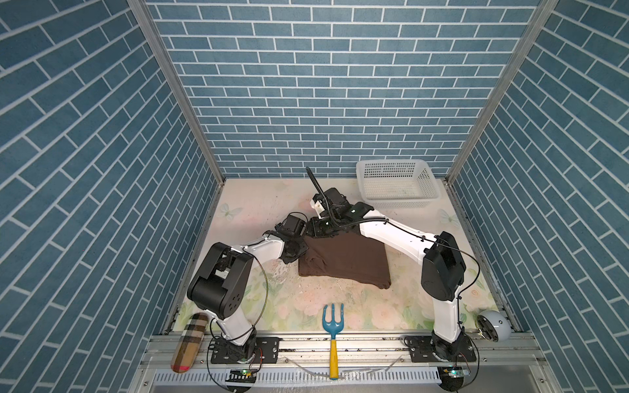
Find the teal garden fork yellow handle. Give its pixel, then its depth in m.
(333, 327), 0.798 m
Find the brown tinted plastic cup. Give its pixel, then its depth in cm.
(189, 344), 73.4 cm
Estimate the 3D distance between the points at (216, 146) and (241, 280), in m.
0.831
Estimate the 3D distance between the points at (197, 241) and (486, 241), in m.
1.237
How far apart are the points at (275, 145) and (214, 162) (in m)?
0.316
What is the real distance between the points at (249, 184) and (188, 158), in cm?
30.7
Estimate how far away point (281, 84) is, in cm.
90.1
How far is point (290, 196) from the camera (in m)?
1.168
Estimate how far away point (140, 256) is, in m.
0.730
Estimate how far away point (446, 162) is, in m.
1.203
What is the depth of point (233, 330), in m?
0.574
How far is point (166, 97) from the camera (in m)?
0.860
